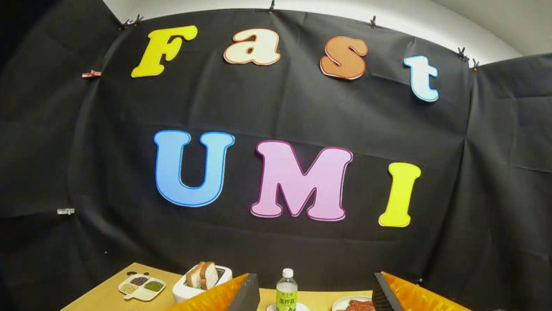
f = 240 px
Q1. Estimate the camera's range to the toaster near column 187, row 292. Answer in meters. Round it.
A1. 0.47

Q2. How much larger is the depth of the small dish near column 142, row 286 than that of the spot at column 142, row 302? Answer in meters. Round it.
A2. 0.09

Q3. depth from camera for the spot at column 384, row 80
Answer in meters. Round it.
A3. 0.86

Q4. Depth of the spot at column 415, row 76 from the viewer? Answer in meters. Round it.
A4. 0.86

